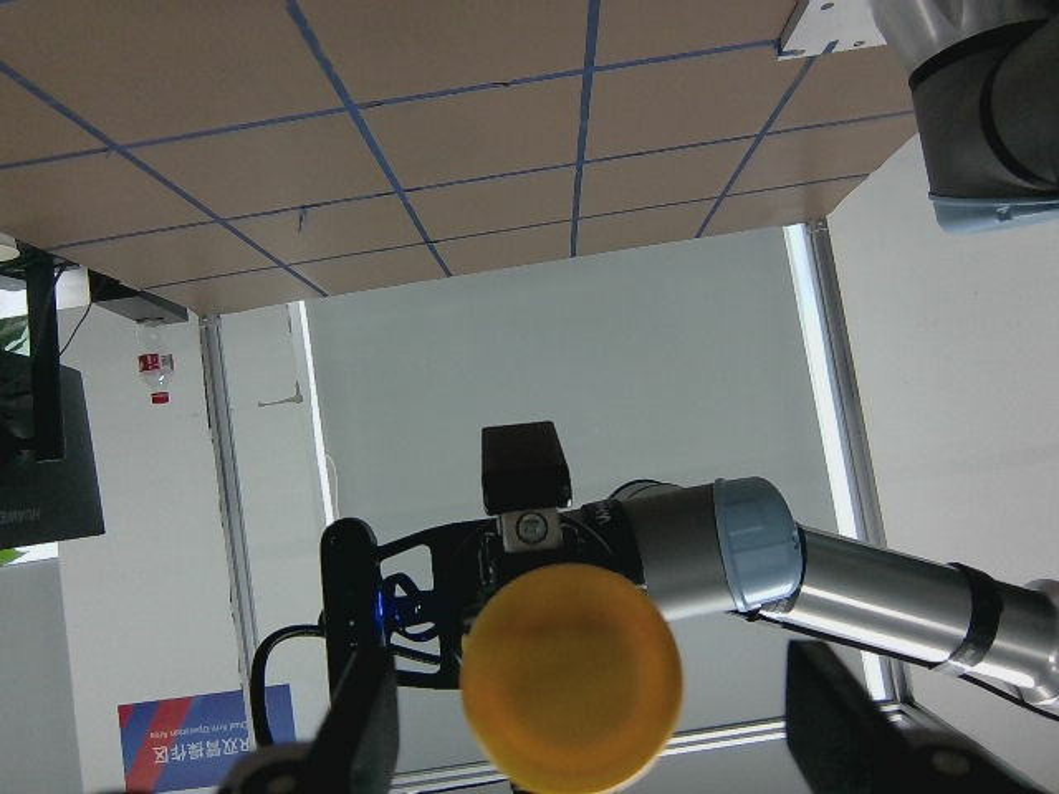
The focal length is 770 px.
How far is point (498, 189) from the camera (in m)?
1.057
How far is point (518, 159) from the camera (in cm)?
96.1
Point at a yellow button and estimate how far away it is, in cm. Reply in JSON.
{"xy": [571, 685], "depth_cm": 13.8}
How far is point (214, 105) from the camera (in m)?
0.716
